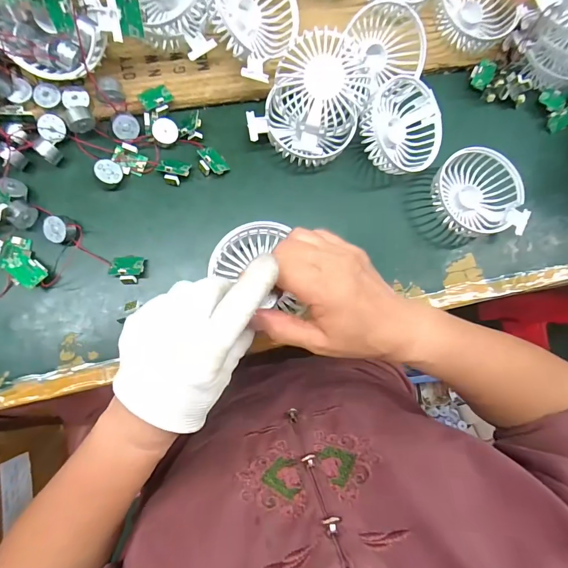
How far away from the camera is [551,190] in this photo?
418 millimetres

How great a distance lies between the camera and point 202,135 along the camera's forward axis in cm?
35.6

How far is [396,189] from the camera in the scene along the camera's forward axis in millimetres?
386

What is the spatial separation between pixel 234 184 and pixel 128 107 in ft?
0.399

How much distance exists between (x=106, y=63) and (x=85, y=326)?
0.254 meters

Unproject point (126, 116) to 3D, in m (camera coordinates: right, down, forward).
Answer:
(-0.147, -0.156, 0.338)

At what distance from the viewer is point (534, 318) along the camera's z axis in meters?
1.054

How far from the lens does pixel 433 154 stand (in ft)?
1.213

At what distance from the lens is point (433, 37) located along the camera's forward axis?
401 mm

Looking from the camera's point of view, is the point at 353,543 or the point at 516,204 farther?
the point at 516,204

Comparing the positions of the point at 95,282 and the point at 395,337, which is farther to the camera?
the point at 95,282

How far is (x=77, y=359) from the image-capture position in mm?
321

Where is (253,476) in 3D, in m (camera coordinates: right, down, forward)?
(-0.020, 0.128, 0.241)

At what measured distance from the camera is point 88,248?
336 mm

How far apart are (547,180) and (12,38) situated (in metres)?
0.548

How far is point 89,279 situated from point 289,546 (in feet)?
0.892

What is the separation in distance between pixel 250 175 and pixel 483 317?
1121 mm

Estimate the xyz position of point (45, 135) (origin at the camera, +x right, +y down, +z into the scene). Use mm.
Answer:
(-219, -136, 332)

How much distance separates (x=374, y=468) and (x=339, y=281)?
0.124 metres

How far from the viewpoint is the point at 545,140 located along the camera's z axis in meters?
0.426

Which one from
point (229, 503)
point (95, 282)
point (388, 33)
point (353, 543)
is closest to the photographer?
point (353, 543)

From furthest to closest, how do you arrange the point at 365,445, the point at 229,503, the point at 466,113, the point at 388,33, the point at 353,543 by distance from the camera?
the point at 466,113
the point at 388,33
the point at 365,445
the point at 229,503
the point at 353,543

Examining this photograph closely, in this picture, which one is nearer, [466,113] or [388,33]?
[388,33]
